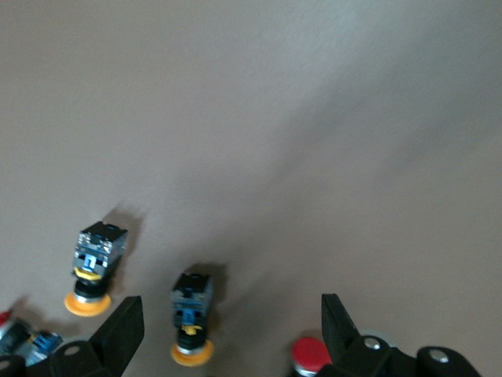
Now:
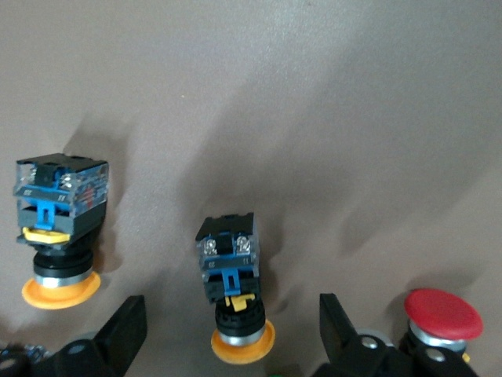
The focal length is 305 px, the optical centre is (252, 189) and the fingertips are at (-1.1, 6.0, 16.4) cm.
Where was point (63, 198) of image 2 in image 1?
[101, 255]
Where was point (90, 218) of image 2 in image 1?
[113, 265]
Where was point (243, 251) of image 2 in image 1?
[197, 301]
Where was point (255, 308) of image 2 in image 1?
[201, 334]
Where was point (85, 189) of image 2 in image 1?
[114, 250]
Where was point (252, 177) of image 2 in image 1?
[215, 253]
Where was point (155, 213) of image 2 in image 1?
[151, 264]
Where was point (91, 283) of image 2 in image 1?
[104, 301]
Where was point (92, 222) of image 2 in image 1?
[113, 266]
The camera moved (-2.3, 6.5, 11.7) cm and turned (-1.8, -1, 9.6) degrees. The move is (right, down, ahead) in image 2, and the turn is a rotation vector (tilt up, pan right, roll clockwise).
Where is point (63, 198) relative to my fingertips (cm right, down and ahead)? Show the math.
Match in image 1: (101, 255)
Lens distortion: small
With the camera's turn undone = (101, 255) rotated by (1.8, 1, -9.6) degrees = (121, 268)
Parallax in y = 268 - 198 = 70 px
Pixels from centre = 268 - 189 = 79 px
Depth = (focal length · move down - pixels from centre · move ahead) / parallax = (305 · 6.5 - 79 · 11.7) / 70 = (1982.5 - 924.3) / 70 = 1058.2 / 70 = 15.1 cm
Right of the camera ≈ -9.5 cm
Down from the camera ≈ 0.4 cm
From the fingertips = (right, down, depth) - fingertips = (-9.5, 0.4, 15.1) - (-1.1, 6.0, 16.4) = (-8.4, -5.6, -1.3) cm
Would the fingertips close on that exact spot? no
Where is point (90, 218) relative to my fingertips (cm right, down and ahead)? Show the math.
Match in image 1: (113, 265)
Lens distortion: small
With the camera's turn undone = (113, 265) rotated by (1.8, 1, -9.6) degrees = (134, 276)
Parallax in y = 276 - 218 = 58 px
Pixels from centre = 276 - 189 = 87 px
Depth = (focal length · move down - pixels from centre · move ahead) / parallax = (305 · 6.5 - 87 · 11.7) / 58 = (1982.5 - 1017.9) / 58 = 964.6 / 58 = 16.6 cm
Right of the camera = (x - centre x) · depth / focal length = (90 - 252) · 16.6 / 305 = -8.8 cm
Down from the camera = (y - centre y) · depth / focal length = (218 - 189) · 16.6 / 305 = 1.6 cm
From the fingertips = (right, down, depth) - fingertips = (-8.8, 1.6, 16.6) - (-1.1, 6.0, 16.4) = (-7.7, -4.4, 0.2) cm
Would the fingertips close on that exact spot? no
